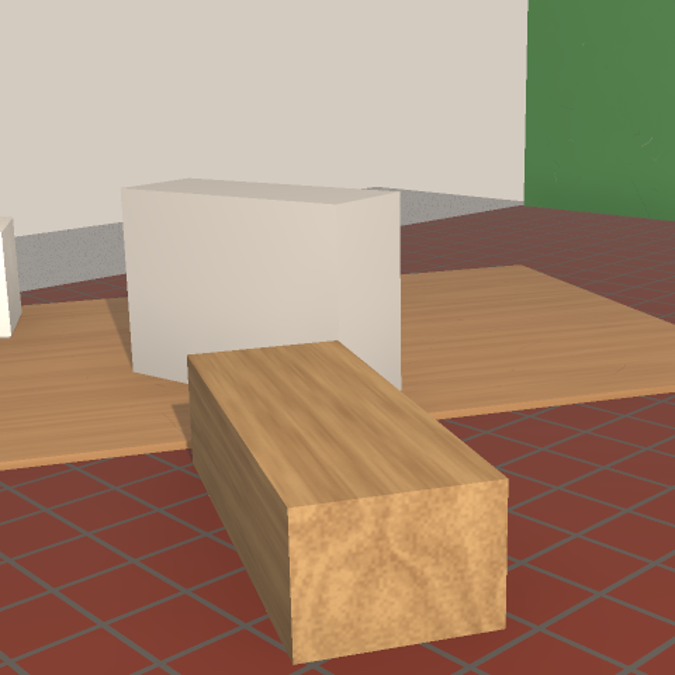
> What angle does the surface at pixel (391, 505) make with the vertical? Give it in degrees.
0 degrees
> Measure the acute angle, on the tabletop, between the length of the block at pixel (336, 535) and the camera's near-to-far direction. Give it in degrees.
17 degrees
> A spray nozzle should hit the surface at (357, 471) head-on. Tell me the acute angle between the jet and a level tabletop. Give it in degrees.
90 degrees
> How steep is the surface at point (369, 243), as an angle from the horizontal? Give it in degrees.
90 degrees
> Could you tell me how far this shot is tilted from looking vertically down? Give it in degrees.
76 degrees
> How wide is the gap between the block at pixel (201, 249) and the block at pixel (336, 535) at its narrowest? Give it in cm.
2.2 cm
